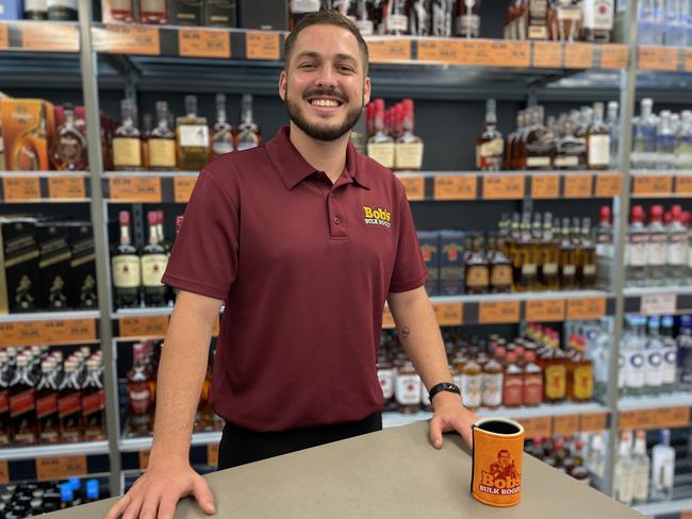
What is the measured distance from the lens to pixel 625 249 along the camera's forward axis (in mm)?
2545

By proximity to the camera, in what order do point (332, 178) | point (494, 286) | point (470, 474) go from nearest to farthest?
1. point (470, 474)
2. point (332, 178)
3. point (494, 286)

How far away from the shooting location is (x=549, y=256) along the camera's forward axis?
2592 millimetres

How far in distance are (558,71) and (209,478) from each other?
2.45m

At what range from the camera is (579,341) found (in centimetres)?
271

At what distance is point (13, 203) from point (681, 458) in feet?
12.3

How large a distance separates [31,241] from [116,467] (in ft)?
3.11

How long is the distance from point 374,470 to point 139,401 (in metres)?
1.57

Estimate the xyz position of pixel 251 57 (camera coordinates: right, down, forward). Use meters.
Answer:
(-0.35, -0.75, 2.05)

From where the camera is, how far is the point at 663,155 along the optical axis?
2.62 metres

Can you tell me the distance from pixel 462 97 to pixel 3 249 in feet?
7.34

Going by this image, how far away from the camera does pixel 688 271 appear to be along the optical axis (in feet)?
8.74

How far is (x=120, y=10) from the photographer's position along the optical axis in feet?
6.70

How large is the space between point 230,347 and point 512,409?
1.62 meters

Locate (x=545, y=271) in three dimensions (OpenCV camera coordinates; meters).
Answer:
(0.94, 0.06, 2.59)

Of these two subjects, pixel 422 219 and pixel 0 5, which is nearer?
pixel 0 5

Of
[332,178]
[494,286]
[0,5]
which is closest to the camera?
[332,178]

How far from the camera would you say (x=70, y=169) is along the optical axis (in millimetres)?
2174

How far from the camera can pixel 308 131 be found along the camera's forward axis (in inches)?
52.1

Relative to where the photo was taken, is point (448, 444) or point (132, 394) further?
point (132, 394)

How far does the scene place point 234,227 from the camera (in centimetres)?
124

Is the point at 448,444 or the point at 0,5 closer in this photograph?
the point at 448,444

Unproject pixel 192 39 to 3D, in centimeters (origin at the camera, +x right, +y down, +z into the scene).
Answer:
(-56, -80, 200)
